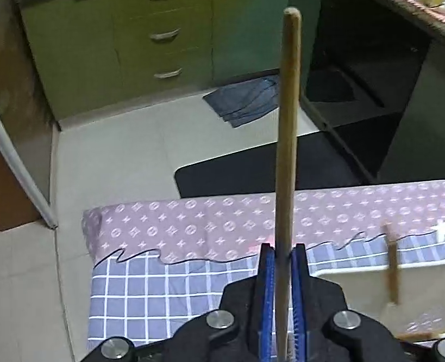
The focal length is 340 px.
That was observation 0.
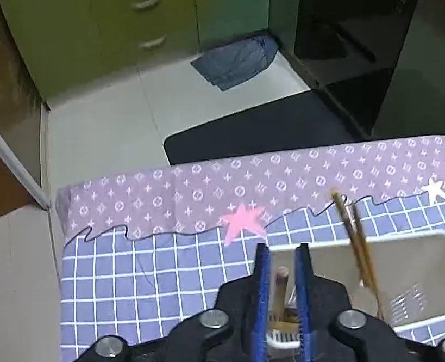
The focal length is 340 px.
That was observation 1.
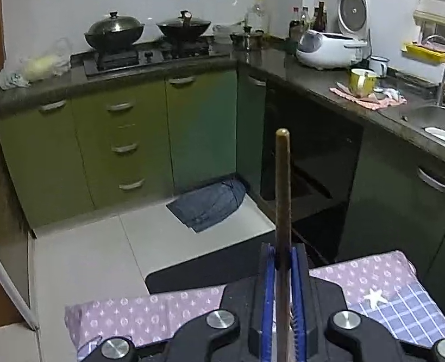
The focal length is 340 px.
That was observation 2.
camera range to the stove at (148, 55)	1.61 meters
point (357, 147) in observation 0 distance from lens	1.35 meters
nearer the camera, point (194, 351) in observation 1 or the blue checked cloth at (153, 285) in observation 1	Point (194, 351) in observation 1
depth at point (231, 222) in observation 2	1.83 meters
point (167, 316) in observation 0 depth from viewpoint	0.37 meters
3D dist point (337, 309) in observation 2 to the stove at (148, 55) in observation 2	1.72 meters
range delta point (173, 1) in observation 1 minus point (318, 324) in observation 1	1.32 meters
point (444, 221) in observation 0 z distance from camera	0.43 meters
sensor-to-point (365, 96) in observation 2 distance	1.09 meters
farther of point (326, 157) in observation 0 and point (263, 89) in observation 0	Point (263, 89) in observation 0
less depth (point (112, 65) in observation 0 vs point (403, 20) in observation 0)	Point (403, 20) in observation 0
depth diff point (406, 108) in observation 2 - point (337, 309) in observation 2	0.96 meters
